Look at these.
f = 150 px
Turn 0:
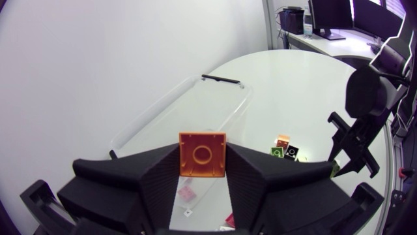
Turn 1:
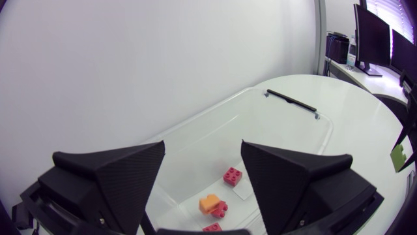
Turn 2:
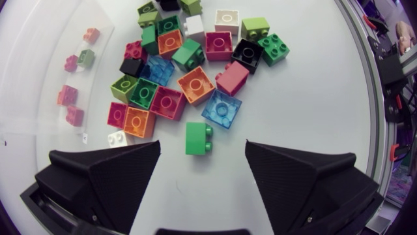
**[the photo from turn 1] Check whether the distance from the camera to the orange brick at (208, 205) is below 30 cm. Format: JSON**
{"estimate": true}

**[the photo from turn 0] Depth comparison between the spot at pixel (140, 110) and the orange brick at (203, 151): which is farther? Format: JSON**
{"estimate": "spot at pixel (140, 110)"}

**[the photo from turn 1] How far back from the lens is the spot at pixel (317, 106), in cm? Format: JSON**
{"estimate_cm": 45.4}

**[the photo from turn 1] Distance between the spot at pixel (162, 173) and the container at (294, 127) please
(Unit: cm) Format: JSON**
{"estimate_cm": 24.7}

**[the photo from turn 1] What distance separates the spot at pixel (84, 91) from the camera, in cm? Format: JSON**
{"estimate_cm": 30.1}

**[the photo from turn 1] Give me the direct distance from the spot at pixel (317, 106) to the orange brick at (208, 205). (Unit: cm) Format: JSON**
{"estimate_cm": 52.9}

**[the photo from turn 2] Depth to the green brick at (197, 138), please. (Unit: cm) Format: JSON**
{"estimate_cm": 13.8}

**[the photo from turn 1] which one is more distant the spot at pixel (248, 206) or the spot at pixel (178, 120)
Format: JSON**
{"estimate": "spot at pixel (178, 120)"}

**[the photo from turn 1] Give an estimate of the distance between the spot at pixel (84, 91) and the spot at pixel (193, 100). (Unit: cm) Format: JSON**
{"estimate_cm": 35.9}

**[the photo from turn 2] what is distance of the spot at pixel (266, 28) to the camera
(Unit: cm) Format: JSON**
{"estimate_cm": 15.1}

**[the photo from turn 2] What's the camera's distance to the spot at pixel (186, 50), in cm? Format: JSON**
{"estimate_cm": 15.8}

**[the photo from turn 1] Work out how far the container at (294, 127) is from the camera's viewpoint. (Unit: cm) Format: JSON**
{"estimate_cm": 23.2}

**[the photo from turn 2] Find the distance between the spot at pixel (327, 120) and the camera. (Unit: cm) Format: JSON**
{"estimate_cm": 14.5}

